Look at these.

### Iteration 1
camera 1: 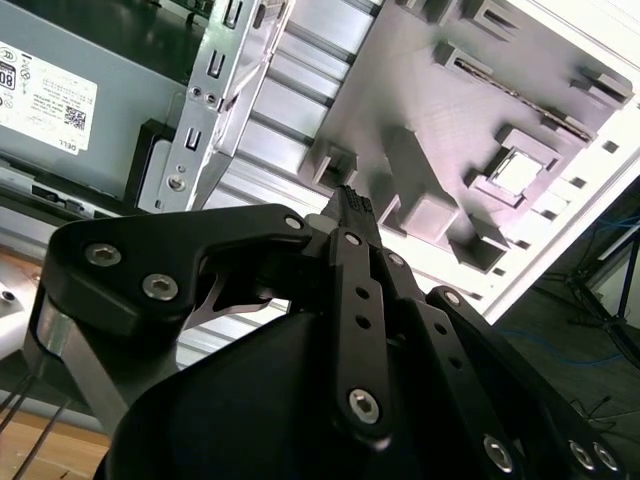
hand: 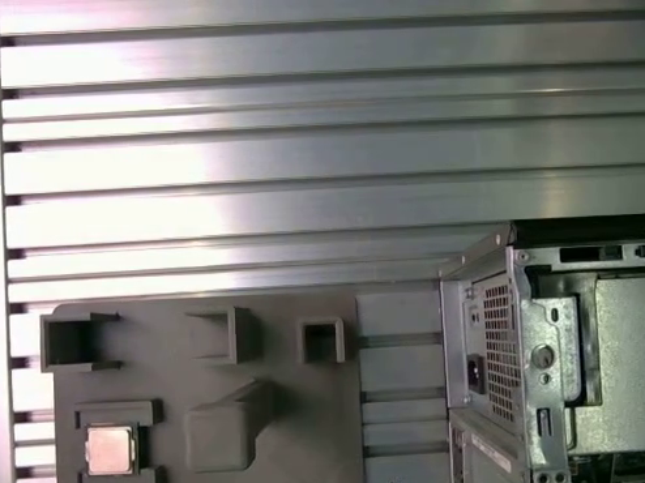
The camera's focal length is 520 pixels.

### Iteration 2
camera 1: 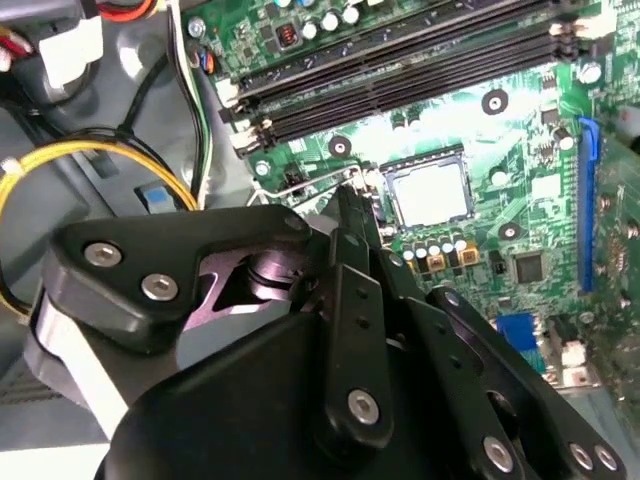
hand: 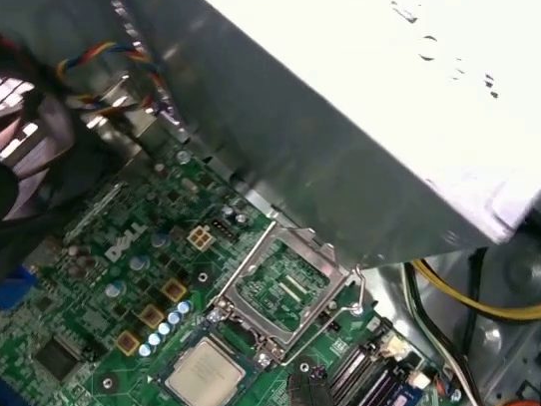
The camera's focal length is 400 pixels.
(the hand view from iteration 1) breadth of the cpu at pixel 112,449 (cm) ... 3.5
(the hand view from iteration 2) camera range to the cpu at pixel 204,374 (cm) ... 20.9
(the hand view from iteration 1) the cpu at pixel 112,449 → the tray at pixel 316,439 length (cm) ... 14.2
